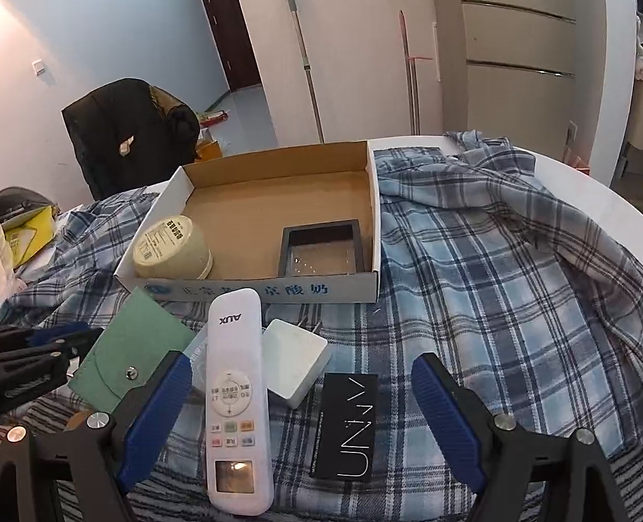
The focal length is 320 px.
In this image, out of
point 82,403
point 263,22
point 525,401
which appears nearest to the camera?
point 525,401

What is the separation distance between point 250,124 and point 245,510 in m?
3.008

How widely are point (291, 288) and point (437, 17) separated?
157.1 cm

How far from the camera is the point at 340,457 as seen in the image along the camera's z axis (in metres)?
0.153

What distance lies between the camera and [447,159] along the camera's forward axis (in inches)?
13.89

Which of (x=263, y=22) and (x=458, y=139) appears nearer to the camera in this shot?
(x=458, y=139)

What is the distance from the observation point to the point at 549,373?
0.175 meters

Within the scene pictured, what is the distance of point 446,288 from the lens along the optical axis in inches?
9.35

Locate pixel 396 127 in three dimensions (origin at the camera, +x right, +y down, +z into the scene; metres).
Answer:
(0.421, -0.731, 1.617)

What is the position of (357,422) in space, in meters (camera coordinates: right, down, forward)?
(0.022, 0.092, 0.167)

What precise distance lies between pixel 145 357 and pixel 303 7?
5.400 ft

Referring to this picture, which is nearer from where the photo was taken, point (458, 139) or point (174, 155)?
point (458, 139)

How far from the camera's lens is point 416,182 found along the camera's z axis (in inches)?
13.32

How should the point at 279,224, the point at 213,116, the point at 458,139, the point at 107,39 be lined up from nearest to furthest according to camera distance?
the point at 279,224
the point at 458,139
the point at 107,39
the point at 213,116

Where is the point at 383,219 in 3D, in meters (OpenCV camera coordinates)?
(0.062, -0.041, 0.312)

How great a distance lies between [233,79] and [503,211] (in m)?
4.514

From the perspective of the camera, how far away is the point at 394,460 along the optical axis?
0.522ft

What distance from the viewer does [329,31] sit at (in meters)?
1.286

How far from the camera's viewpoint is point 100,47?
1566 mm

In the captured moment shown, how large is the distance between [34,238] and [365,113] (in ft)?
5.229

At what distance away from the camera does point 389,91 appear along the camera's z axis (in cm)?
147.8

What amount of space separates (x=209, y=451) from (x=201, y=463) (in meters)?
0.029
